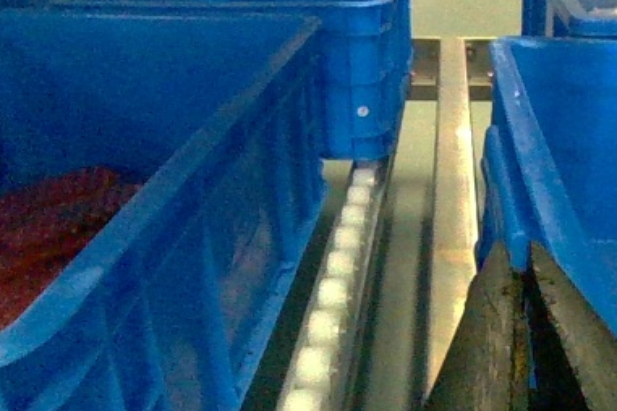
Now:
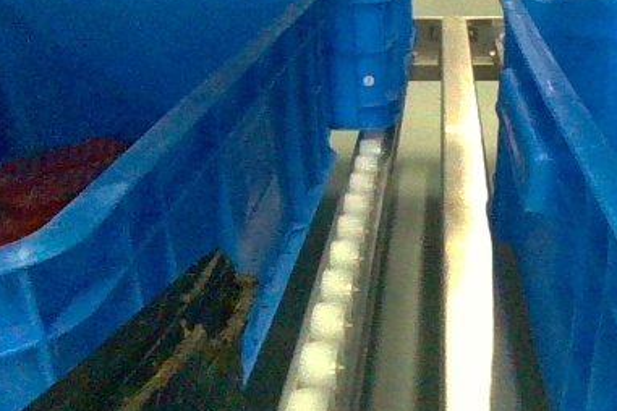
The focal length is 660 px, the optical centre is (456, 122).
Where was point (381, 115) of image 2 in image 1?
[374, 146]
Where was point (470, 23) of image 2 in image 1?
[468, 43]
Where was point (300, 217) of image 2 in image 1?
[289, 257]
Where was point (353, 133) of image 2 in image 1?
[347, 163]
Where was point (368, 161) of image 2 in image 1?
[360, 192]
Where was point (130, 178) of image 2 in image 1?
[104, 263]
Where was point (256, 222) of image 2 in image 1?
[242, 270]
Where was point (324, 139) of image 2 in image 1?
[316, 172]
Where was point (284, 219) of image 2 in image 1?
[272, 259]
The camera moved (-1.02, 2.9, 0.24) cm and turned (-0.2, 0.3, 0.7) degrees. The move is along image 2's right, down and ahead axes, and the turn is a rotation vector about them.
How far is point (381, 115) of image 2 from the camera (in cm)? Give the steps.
Match in image 1: (374, 146)
Lens distortion: small
Corrected for the turn = (374, 146) rotated by (0.2, -0.3, -0.7) degrees = (371, 145)
Parallax in y = 145 - 115 = 30 px
Pixels from centre = 145 - 122 = 23 px
Depth = (focal length * move down - pixels from centre * move ahead) / parallax = (660 * 2.9 - 23 * 0.24) / 30 = (1914 - 5.52) / 30 = 1908.48 / 30 = 63.6 cm
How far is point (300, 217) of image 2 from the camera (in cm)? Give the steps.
Match in image 1: (289, 257)
Lens distortion: small
Corrected for the turn = (289, 257) rotated by (0.2, -0.3, -0.7) degrees = (287, 257)
Parallax in y = 257 - 217 = 40 px
Pixels from centre = 257 - 122 = 135 px
Depth = (focal length * move down - pixels from centre * move ahead) / parallax = (660 * 2.9 - 135 * 0.24) / 40 = (1914 - 32.4) / 40 = 1881.6 / 40 = 47.0 cm
